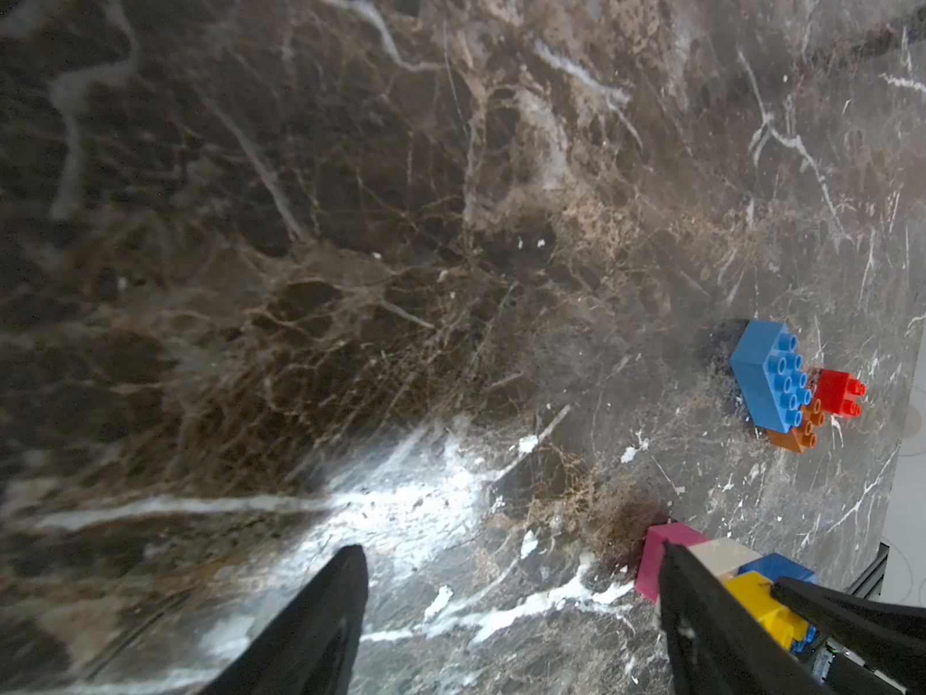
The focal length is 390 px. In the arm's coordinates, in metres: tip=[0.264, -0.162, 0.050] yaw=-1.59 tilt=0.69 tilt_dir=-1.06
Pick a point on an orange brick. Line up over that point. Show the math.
Orange brick: pixel (798, 433)
Spot straight below the gripper: (439, 496)
Gap right in the image ≈ 0.249 m
Gap up in the image ≈ -0.026 m, ignoring height (the point only appears above the landing spot because of the viewpoint)
Image right, in the arm's axes = (cos(yaw), sin(yaw)) = (cos(-1.59), sin(-1.59)) = (-0.019, -1.000)
Image up, in the arm's axes = (-sin(yaw), cos(yaw)) = (1.000, -0.019)
Move = gap right × image right + gap up × image up = 0.249 × (-0.019, -1.000) + (-0.026) × (1.000, -0.019) = (-0.031, -0.249) m
Goal = tip + move = (0.264, -0.162) + (-0.031, -0.249) = (0.233, -0.411) m
Length of the move = √((-0.031)² + (-0.249)²) = 0.251 m
Already lined up (within 0.02 m)? 0.251 ≥ 0.02, so no
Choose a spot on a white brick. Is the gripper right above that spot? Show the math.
White brick: pixel (724, 549)
Spot straight below the gripper: (439, 496)
Gap right in the image ≈ 0.139 m
Gap up in the image ≈ -0.057 m
Image right, in the arm's axes = (cos(yaw), sin(yaw)) = (cos(-1.59), sin(-1.59)) = (-0.019, -1.000)
Image up, in the arm's axes = (-sin(yaw), cos(yaw)) = (1.000, -0.019)
Move = gap right × image right + gap up × image up = 0.139 × (-0.019, -1.000) + (-0.057) × (1.000, -0.019) = (-0.060, -0.138) m
Goal = tip + move = (0.264, -0.162) + (-0.060, -0.138) = (0.204, -0.300) m
Length of the move = √((-0.060)² + (-0.138)²) = 0.150 m
Lined up (within 0.02 m)? 0.150 ≥ 0.02, so no
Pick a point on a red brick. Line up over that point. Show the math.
Red brick: pixel (838, 391)
Spot straight below the gripper: (439, 496)
Gap right in the image ≈ 0.335 m
Gap up in the image ≈ -0.013 m, ignoring height (the point only appears above the landing spot because of the viewpoint)
Image right, in the arm's axes = (cos(yaw), sin(yaw)) = (cos(-1.59), sin(-1.59)) = (-0.019, -1.000)
Image up, in the arm's axes = (-sin(yaw), cos(yaw)) = (1.000, -0.019)
Move = gap right × image right + gap up × image up = 0.335 × (-0.019, -1.000) + (-0.013) × (1.000, -0.019) = (-0.019, -0.335) m
Goal = tip + move = (0.264, -0.162) + (-0.019, -0.335) = (0.245, -0.497) m
Length of the move = √((-0.019)² + (-0.335)²) = 0.336 m
Already lined up (within 0.02 m)? 0.336 ≥ 0.02, so no
